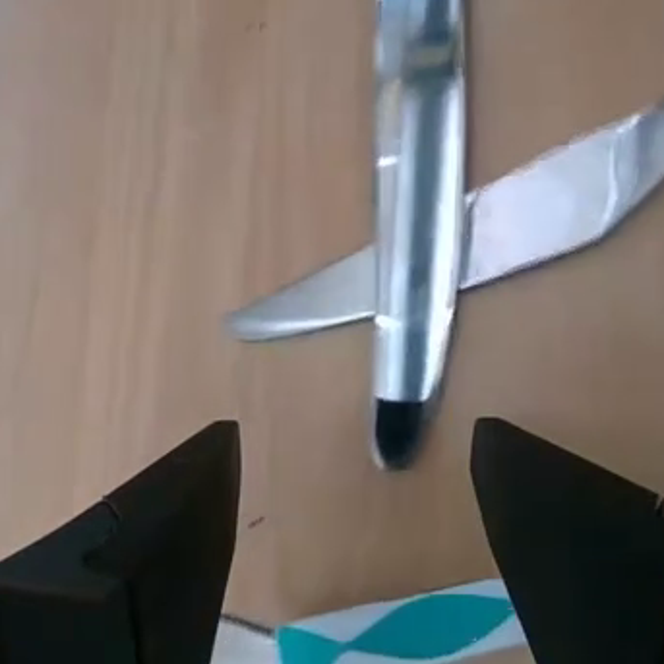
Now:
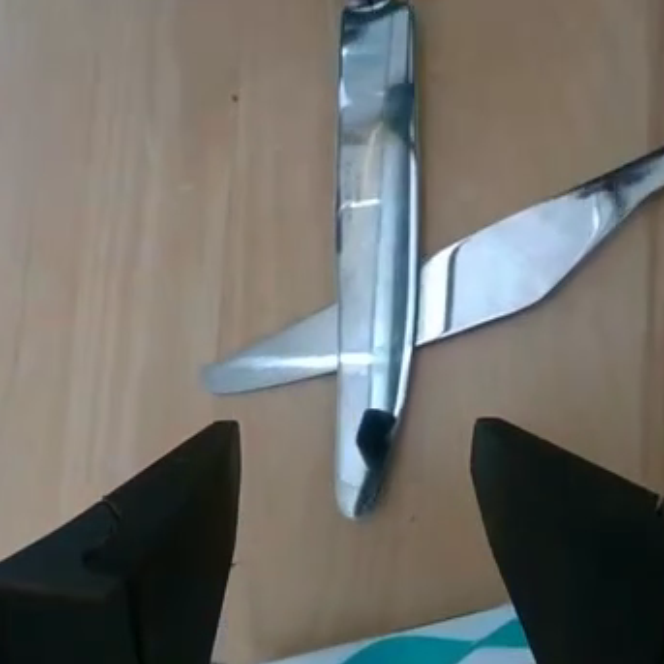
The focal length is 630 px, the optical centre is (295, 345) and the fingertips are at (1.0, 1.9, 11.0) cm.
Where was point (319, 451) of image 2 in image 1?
[350, 401]
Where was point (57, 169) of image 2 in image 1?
[72, 110]
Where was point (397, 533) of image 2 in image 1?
[434, 486]
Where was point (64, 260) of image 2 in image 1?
[82, 207]
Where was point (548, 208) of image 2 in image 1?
[609, 137]
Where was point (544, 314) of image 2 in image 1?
[605, 251]
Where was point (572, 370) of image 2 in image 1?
[632, 314]
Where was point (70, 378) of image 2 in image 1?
[89, 330]
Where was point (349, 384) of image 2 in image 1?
[383, 336]
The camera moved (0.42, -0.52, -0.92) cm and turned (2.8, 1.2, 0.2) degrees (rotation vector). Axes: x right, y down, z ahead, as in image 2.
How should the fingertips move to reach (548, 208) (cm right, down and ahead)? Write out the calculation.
In image 1: (609, 137)
Lens distortion: small
With the camera's turn undone = (609, 137) rotated by (-2.8, -1.2, -0.2) degrees = (588, 171)
Parallax in x = 588 - 548 = 40 px
Pixels from centre = 588 - 295 = 293 px
Depth = (focal length * move right - pixels from centre * move ahead) / parallax = (630 * 0.42 - 293 * (-0.92)) / 40 = (264.6 - (-269.56)) / 40 = 534.16 / 40 = 13.4 cm
Right of the camera = (x - centre x) * depth / focal length = (548 - 295) * 13.4 / 630 = 5.4 cm
Down from the camera = (y - centre y) * depth / focal length = (208 - 345) * 13.4 / 630 = -2.9 cm
From the fingertips = (right, down, depth) - fingertips = (5.4, -2.9, 13.4) - (1.0, 1.9, 11.0) = (4.4, -4.8, 2.4) cm
Is that point where the fingertips would close? no
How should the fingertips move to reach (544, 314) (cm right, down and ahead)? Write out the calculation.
In image 1: (605, 251)
Lens distortion: small
With the camera's turn undone = (605, 251) rotated by (-2.8, -1.2, -0.2) degrees = (587, 282)
Parallax in x = 587 - 544 = 43 px
Pixels from centre = 587 - 295 = 292 px
Depth = (focal length * move right - pixels from centre * move ahead) / parallax = (630 * 0.42 - 292 * (-0.92)) / 43 = (264.6 - (-268.64)) / 43 = 533.24 / 43 = 12.4 cm
Right of the camera = (x - centre x) * depth / focal length = (544 - 295) * 12.4 / 630 = 4.9 cm
Down from the camera = (y - centre y) * depth / focal length = (314 - 345) * 12.4 / 630 = -0.6 cm
From the fingertips = (right, down, depth) - fingertips = (4.9, -0.6, 12.4) - (1.0, 1.9, 11.0) = (3.9, -2.5, 1.4) cm
Is that point where the fingertips would close? no
